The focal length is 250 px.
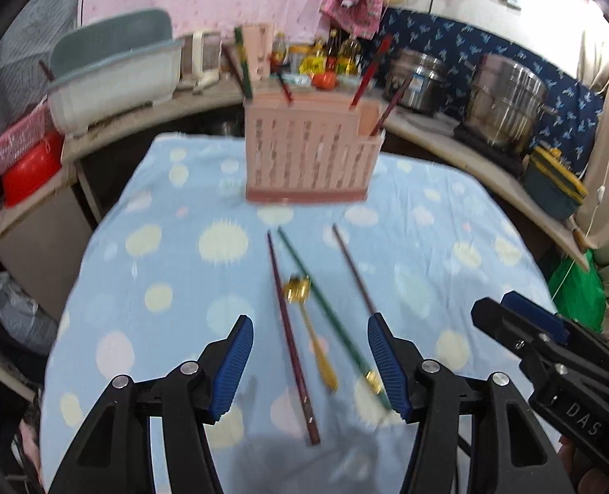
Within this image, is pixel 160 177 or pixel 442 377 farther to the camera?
pixel 160 177

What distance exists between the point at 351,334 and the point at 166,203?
0.995 feet

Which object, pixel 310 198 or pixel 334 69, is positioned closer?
pixel 310 198

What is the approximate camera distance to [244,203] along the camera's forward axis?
13.56 inches

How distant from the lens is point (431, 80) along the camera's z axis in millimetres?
718

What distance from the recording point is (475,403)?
0.183 ft

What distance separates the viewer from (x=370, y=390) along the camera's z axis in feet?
0.615

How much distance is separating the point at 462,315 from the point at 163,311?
32.7 cm

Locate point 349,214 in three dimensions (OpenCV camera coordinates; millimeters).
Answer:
(63, -47, 350)

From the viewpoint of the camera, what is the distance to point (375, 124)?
1.067 feet

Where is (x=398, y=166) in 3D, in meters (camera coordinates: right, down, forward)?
(0.186, -0.161, 0.457)

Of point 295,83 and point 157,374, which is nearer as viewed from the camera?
point 157,374

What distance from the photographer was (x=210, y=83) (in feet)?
2.266

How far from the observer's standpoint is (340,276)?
10.75 inches

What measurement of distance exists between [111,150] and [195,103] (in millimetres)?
245

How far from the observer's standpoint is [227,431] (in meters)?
0.150

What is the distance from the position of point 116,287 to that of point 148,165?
26.3 cm
